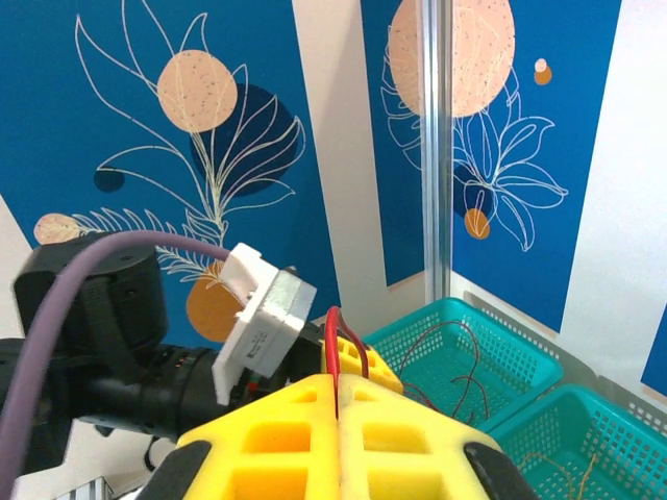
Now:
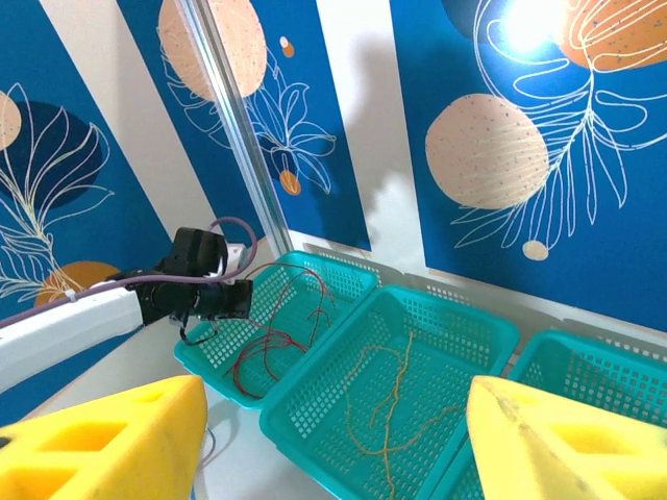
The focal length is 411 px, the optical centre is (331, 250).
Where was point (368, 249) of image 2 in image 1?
[555, 328]
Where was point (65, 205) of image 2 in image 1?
[248, 196]
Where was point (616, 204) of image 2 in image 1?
out of view
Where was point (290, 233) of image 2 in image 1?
[452, 275]
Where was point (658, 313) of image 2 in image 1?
out of view
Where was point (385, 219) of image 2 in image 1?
[599, 304]
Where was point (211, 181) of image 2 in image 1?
[389, 200]
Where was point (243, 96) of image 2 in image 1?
[455, 116]
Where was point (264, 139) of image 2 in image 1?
[462, 168]
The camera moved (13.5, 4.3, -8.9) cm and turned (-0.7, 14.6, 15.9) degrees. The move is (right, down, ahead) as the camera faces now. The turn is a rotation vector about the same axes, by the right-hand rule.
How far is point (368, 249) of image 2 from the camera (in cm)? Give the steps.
Match in image 1: (555, 328)
Lens distortion: small
With the camera's turn undone = (555, 328) rotated by (0.7, -14.6, -15.9) degrees = (445, 271)
Disparity in x = 445 - 368 = 77 px
Pixels from centre = 445 - 331 = 114 px
Depth = (focal length * move right - pixels from centre * move ahead) / disparity = (411 * 13.5 - 114 * (-8.9)) / 77 = (5548.5 - (-1014.6)) / 77 = 6563.1 / 77 = 85.2 cm
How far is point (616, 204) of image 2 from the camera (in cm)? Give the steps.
Match in image 1: out of view, so can't triangulate
Depth: about 48.0 cm
